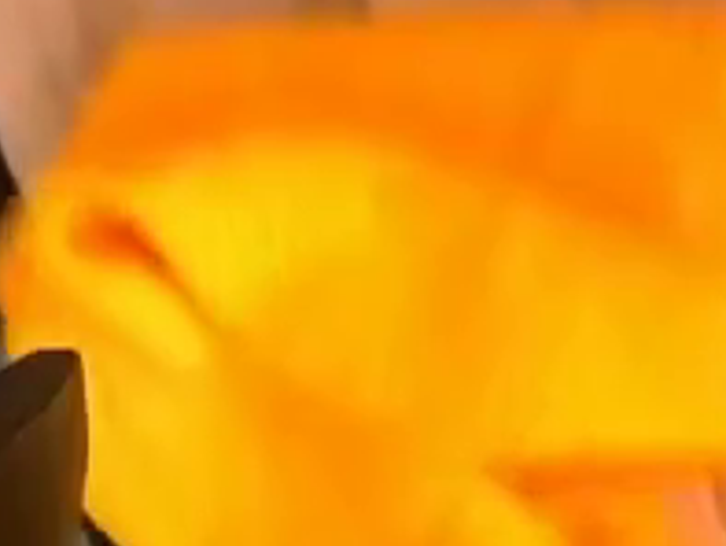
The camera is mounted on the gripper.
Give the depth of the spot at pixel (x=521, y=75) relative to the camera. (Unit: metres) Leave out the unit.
0.221

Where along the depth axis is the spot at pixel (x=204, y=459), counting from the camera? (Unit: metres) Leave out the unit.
0.225

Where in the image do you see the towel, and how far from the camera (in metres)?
(x=525, y=308), 0.217 meters

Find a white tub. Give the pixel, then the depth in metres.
no white tub in this image

